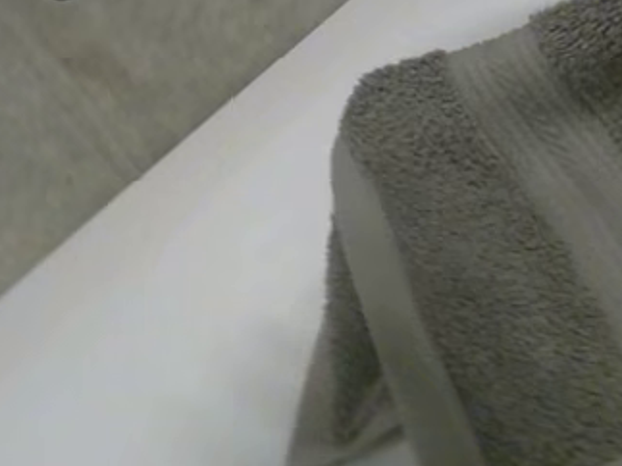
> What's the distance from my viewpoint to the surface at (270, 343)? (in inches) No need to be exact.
13 inches
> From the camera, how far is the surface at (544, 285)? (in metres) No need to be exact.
0.24 metres
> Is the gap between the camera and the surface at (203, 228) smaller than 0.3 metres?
no
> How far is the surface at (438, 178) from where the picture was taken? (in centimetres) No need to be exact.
28 centimetres
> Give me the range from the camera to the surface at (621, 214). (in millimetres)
243 millimetres
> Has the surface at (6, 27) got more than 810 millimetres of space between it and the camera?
no
